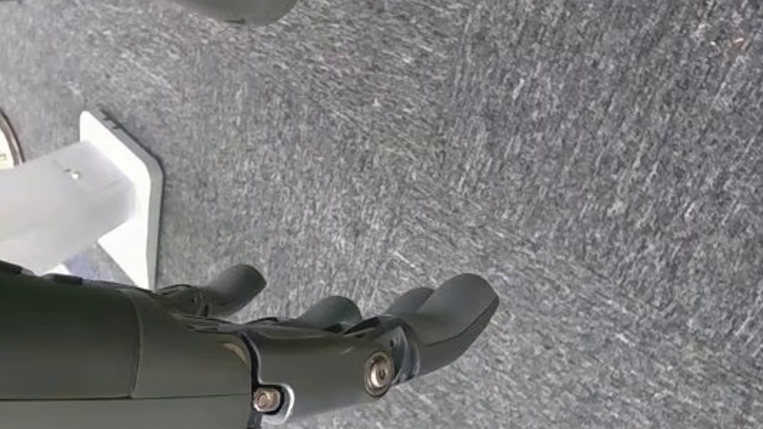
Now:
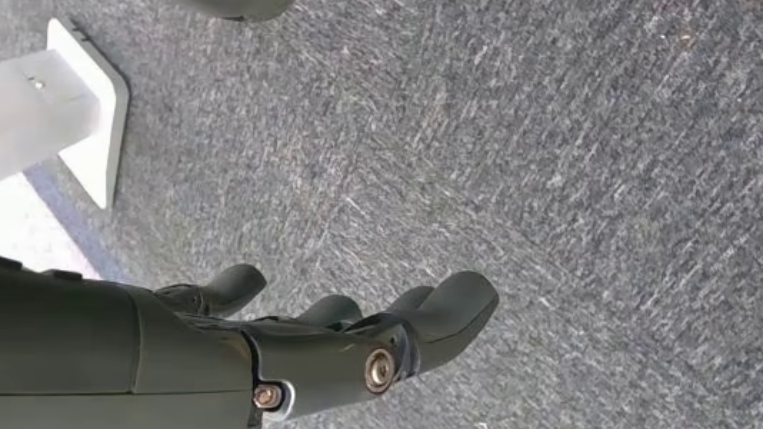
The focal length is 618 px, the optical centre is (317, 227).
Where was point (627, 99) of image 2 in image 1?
[684, 112]
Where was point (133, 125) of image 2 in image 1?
[169, 204]
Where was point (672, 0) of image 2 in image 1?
[717, 5]
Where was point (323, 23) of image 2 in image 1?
[351, 79]
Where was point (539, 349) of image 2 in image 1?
[624, 391]
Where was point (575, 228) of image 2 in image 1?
[645, 255]
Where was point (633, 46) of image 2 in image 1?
[682, 57]
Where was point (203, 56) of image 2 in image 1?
[233, 128]
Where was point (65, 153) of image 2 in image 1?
[104, 240]
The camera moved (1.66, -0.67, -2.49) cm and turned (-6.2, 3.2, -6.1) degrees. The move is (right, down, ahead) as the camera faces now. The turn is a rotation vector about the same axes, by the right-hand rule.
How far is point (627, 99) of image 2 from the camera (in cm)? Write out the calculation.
In image 1: (684, 112)
Lens distortion: small
Without the rotation = (684, 112) rotated by (6.2, -3.2, 6.1) degrees = (660, 84)
Parallax in x = 660 - 627 = 33 px
Pixels from centre = 660 - 317 = 343 px
Depth = (focal length * move right - pixels from centre * move ahead) / parallax = (618 * 1.66 - 343 * (-2.49)) / 33 = (1025.88 - (-854.07)) / 33 = 1879.95 / 33 = 57.0 cm
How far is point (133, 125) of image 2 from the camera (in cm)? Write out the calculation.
In image 1: (169, 204)
Lens distortion: small
Without the rotation = (169, 204) rotated by (6.2, -3.2, 6.1) degrees = (137, 118)
Parallax in y = 118 - 125 = -7 px, too small to triangulate
Depth ≈ 120.6 cm
